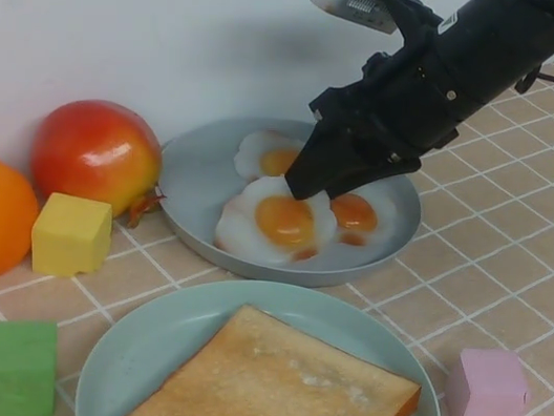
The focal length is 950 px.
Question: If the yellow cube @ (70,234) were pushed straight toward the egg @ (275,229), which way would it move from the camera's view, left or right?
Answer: right

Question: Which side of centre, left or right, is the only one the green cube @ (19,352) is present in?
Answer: left

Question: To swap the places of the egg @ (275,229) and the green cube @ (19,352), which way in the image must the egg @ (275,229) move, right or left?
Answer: left

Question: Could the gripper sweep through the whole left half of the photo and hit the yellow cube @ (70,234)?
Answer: yes

